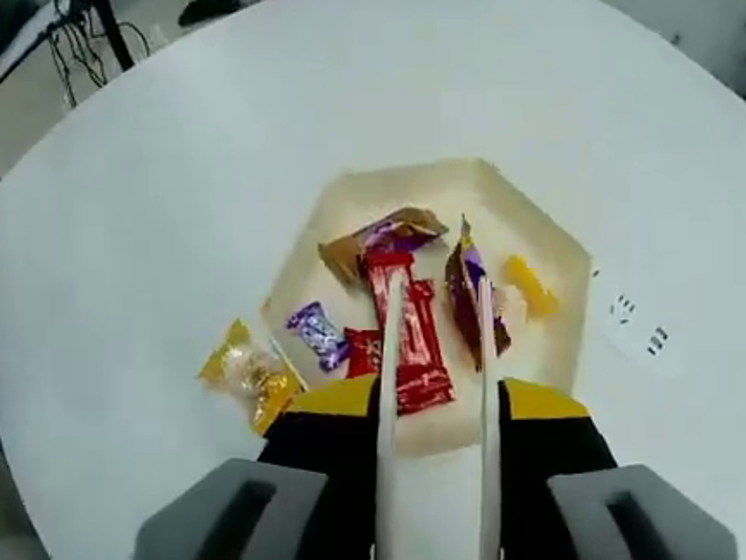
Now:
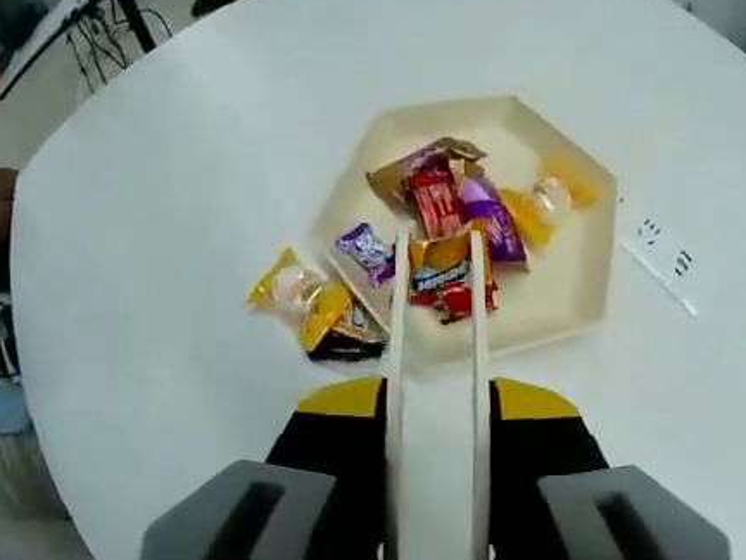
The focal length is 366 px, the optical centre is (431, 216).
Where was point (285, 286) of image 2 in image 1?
[234, 366]
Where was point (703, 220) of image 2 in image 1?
[683, 290]
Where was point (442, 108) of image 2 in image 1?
[405, 172]
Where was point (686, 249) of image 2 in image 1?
[662, 326]
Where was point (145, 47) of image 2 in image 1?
[123, 64]
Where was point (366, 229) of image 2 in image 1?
[318, 309]
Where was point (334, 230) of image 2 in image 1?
[284, 308]
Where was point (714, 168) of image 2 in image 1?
[698, 230]
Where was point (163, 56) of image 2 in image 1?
[132, 83]
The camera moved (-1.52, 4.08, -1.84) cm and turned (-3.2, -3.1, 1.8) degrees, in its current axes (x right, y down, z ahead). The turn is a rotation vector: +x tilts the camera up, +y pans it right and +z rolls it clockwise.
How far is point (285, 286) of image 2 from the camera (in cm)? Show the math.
Match in image 1: (234, 366)
Lens distortion: too large to triangulate
Depth by eye ~ 22.0 cm
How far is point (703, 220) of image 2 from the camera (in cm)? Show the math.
Match in image 1: (683, 290)
Lens distortion: too large to triangulate
Depth by eye ~ 27.6 cm
